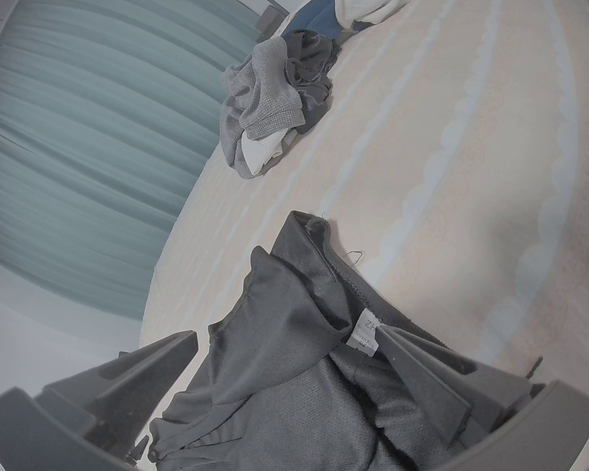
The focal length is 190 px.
how far away is point (429,132) from the camera in this shot
a) 58 mm
b) 170 mm
c) 119 mm
d) 83 mm
c
Find the distance between point (359,146) and point (273,378).
a) 132 mm
b) 206 mm
c) 84 mm
b
quick check: point (273,378) or point (211,110) closer to cam?
a) point (273,378)
b) point (211,110)
a
is the camera less than 700 mm away from point (115,272)
a) Yes
b) No
b
Point (319,390) to point (211,110), how far?
a) 4818 mm
b) 1581 mm
c) 2760 mm
b
Out of point (359,146) and point (319,390), which is closer in?
a) point (319,390)
b) point (359,146)
a
Estimate the camera's range to point (336,381).
a) 203 mm
b) 94 mm
b
